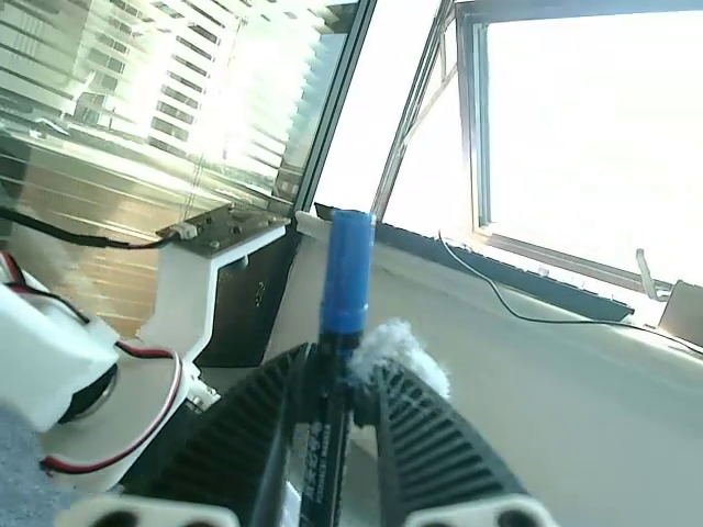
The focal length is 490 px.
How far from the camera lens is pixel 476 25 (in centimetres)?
97.1

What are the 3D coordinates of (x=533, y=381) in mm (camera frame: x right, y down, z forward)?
(178, 123, 522)

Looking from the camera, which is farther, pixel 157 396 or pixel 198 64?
pixel 198 64

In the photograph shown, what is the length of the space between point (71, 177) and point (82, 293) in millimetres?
159

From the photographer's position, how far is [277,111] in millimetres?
800

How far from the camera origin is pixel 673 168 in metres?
0.809

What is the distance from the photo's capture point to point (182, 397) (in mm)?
171

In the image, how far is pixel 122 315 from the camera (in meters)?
0.725

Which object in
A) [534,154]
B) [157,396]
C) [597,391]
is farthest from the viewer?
[534,154]

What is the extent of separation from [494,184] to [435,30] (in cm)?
35.9

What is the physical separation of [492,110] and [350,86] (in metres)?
0.362

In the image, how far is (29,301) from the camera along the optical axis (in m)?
0.144

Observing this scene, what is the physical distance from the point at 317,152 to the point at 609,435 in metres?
0.596

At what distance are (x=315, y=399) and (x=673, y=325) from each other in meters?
0.442

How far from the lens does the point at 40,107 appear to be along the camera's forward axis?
592 millimetres

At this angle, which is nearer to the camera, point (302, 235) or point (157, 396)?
point (157, 396)

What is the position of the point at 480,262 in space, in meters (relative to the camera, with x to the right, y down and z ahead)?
(0.129, -0.002, 0.547)

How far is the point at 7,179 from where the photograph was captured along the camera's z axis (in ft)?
1.925

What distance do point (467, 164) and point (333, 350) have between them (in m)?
1.034

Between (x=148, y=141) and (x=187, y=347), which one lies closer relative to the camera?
(x=187, y=347)

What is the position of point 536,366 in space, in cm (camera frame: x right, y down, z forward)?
(18.1, 10.7, 52.1)

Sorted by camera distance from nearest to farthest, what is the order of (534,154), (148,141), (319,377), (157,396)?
(319,377) < (157,396) < (148,141) < (534,154)

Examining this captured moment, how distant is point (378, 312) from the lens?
0.684m
